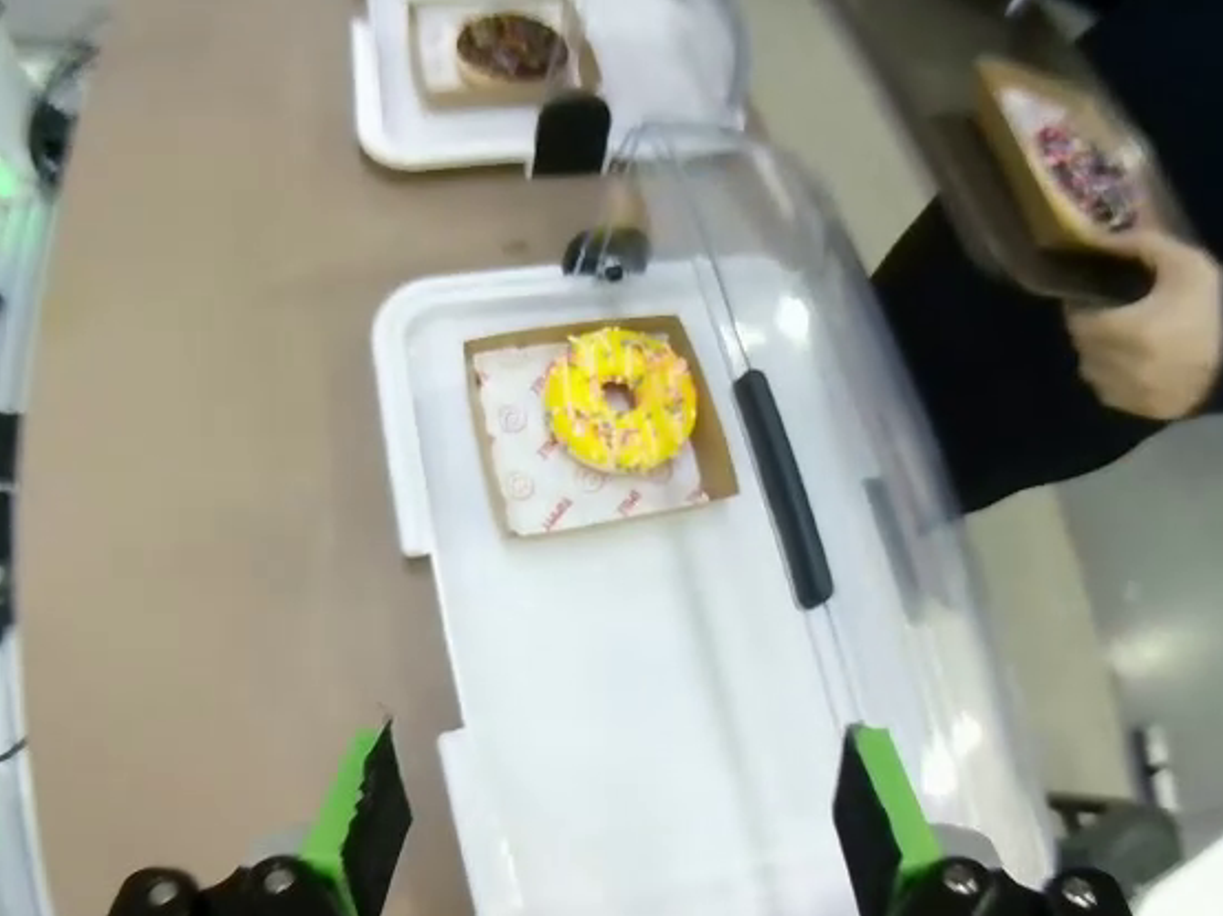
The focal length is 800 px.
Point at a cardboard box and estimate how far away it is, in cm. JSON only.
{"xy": [718, 484], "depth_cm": 48.0}
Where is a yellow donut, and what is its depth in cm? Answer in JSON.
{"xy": [625, 442], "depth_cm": 46.5}
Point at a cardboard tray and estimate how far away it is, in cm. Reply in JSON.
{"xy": [707, 440], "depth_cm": 48.7}
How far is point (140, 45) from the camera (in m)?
0.552
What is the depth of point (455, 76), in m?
0.576
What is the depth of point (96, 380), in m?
0.451
